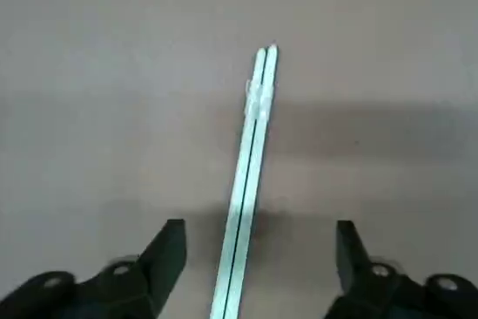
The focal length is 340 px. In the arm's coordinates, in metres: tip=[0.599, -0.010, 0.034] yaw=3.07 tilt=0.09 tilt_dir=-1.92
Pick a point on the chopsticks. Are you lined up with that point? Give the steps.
Chopsticks: at (251, 160)
Where the gripper would land: (265, 209)
Gap right in the picture ≈ -0.008 m
Gap up in the picture ≈ 0.027 m
Picture right, in the arm's axes = (cos(yaw), sin(yaw)) = (cos(3.07), sin(3.07)) = (-0.997, 0.072)
Picture up, in the arm's axes = (-sin(yaw), cos(yaw)) = (-0.072, -0.997)
Move = gap right * picture right + gap up * picture up = -0.008 * (-0.997, 0.072) + 0.027 * (-0.072, -0.997) = (0.006, -0.027) m
New position = tip + move = (0.599, -0.010) + (0.006, -0.027) = (0.605, -0.037) m
Distance to move = sqrt(0.006^2 + (-0.027)^2) = 0.028 m
Lined up (within 0.02 m)? 0.028 >= 0.02, so no
